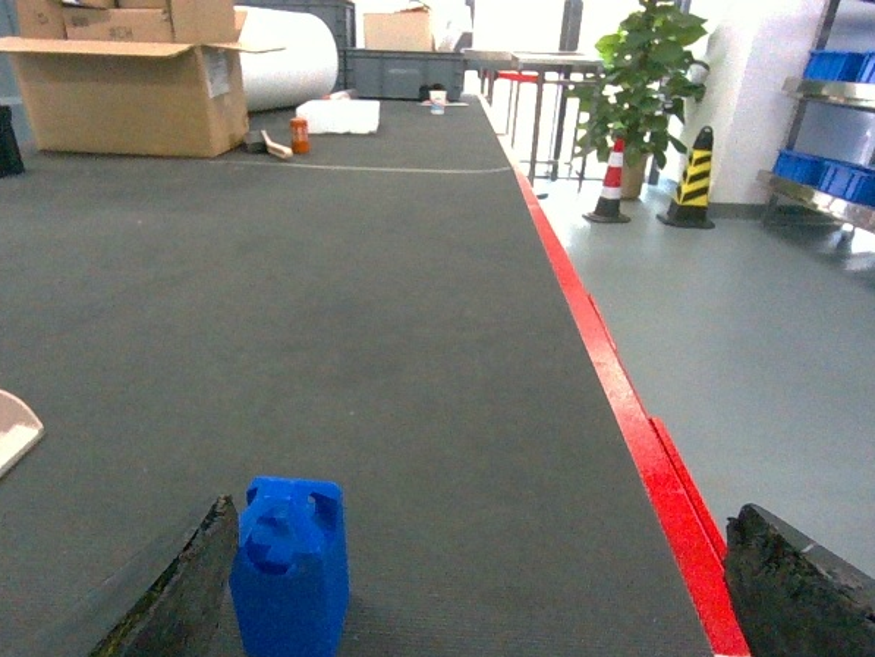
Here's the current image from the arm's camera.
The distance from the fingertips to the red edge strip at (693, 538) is 33.2 cm.
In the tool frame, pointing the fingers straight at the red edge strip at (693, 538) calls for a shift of 16.5 cm to the right and 21.4 cm down.
